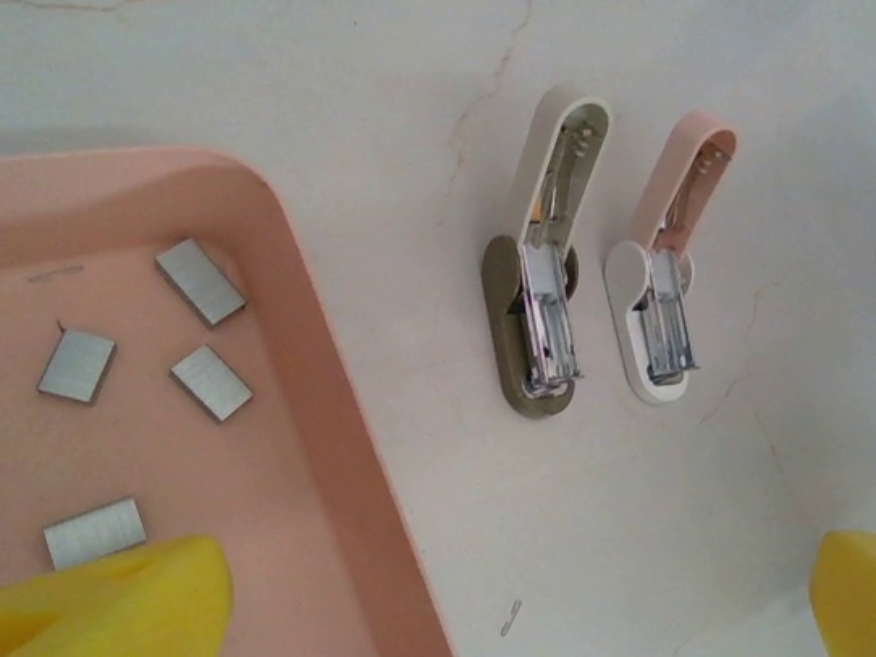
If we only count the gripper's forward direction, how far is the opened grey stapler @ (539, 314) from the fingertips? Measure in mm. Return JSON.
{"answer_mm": 136}

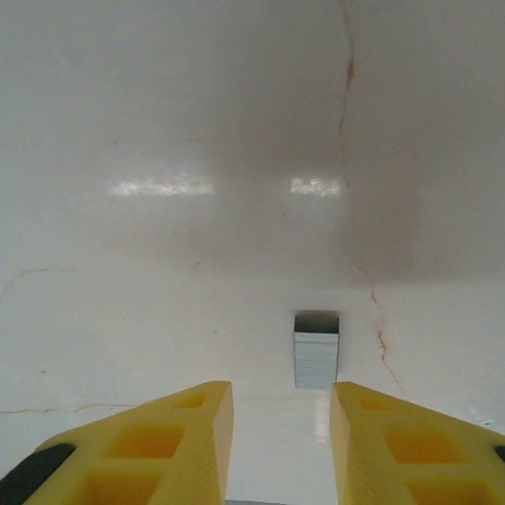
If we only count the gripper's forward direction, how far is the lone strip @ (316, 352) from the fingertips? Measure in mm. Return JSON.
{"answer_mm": 29}

